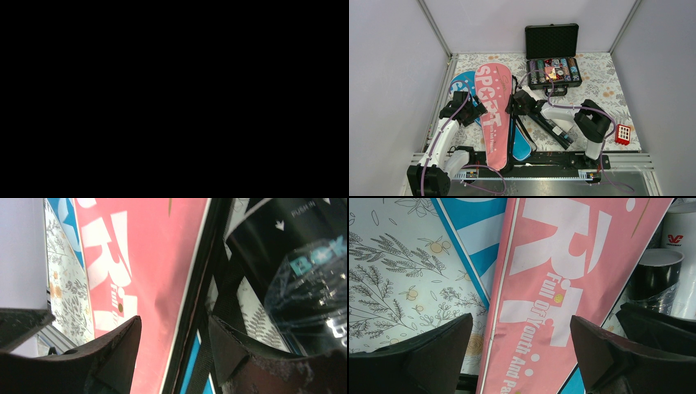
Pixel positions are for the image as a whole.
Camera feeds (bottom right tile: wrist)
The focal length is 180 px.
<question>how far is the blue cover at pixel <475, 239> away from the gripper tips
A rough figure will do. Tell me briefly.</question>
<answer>Roughly 98mm.</answer>
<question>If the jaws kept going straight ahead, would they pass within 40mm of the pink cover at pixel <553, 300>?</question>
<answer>no</answer>
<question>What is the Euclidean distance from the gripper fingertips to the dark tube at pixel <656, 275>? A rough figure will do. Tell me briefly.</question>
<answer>Around 225mm, I'd say.</answer>
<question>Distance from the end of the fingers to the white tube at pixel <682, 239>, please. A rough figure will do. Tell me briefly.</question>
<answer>Looks like 277mm.</answer>
